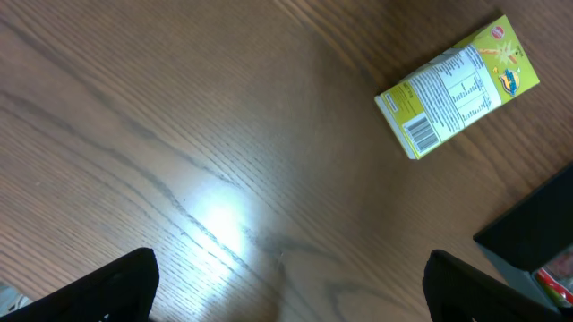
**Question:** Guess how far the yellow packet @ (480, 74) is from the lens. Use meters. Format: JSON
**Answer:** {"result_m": 0.287}

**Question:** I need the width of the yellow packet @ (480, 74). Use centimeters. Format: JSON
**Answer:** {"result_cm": 7.5}

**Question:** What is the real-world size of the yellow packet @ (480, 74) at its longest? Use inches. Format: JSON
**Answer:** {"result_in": 5.9}

